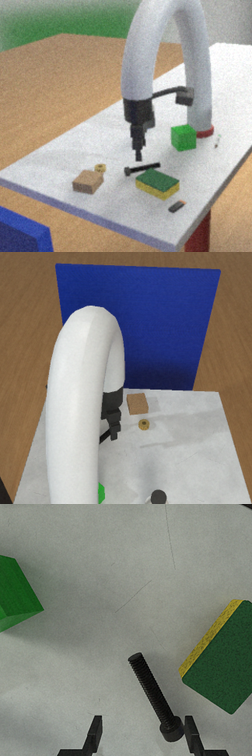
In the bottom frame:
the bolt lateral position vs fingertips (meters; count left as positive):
-0.014
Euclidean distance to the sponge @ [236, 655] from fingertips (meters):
0.099
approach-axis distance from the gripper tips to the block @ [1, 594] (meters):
0.009
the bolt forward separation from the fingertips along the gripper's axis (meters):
0.031
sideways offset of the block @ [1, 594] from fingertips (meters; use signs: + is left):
0.109
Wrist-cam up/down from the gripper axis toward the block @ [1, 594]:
up
